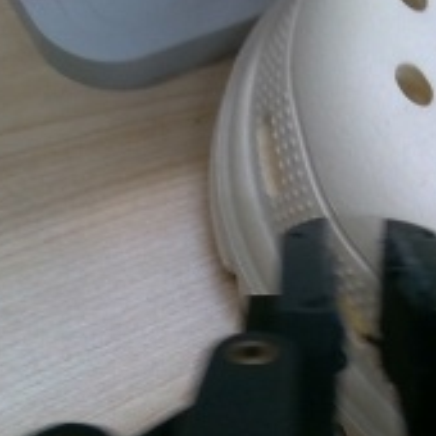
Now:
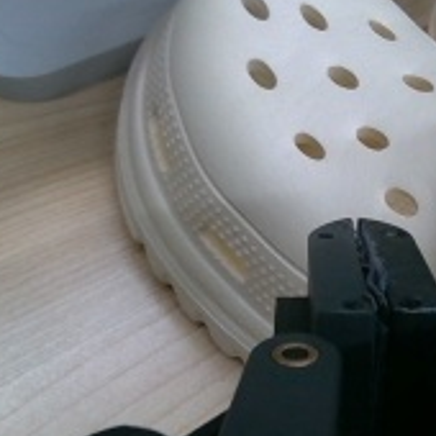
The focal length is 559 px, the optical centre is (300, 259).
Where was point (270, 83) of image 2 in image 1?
[424, 97]
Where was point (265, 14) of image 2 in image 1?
[422, 2]
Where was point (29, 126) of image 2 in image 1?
[113, 119]
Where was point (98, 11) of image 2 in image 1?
out of view
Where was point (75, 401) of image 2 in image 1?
out of view
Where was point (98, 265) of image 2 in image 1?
[180, 294]
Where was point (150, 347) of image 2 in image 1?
hidden
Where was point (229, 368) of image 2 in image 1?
hidden
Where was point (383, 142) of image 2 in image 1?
out of view
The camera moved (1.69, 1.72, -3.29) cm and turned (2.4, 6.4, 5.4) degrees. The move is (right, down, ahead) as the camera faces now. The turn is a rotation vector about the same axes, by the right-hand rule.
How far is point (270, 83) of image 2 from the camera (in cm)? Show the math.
In image 1: (424, 97)
Lens distortion: small
With the camera's turn undone = (424, 97) rotated by (-2.4, -6.4, -5.4) degrees = (345, 117)
Parallax in x = 345 - 270 = 75 px
Pixels from centre = 345 - 300 = 45 px
Depth = (focal length · move right - pixels from centre · move ahead) / parallax = (559 · 1.69 - 45 · (-3.29)) / 75 = (944.71 - (-148.05)) / 75 = 1092.76 / 75 = 14.6 cm
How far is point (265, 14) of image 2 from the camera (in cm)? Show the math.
In image 1: (422, 2)
Lens distortion: small
With the camera's turn undone = (422, 2) rotated by (-2.4, -6.4, -5.4) degrees = (334, 26)
Parallax in x = 334 - 265 = 69 px
Pixels from centre = 334 - 300 = 34 px
Depth = (focal length · move right - pixels from centre · move ahead) / parallax = (559 · 1.69 - 34 · (-3.29)) / 69 = (944.71 - (-111.86)) / 69 = 1056.57 / 69 = 15.3 cm
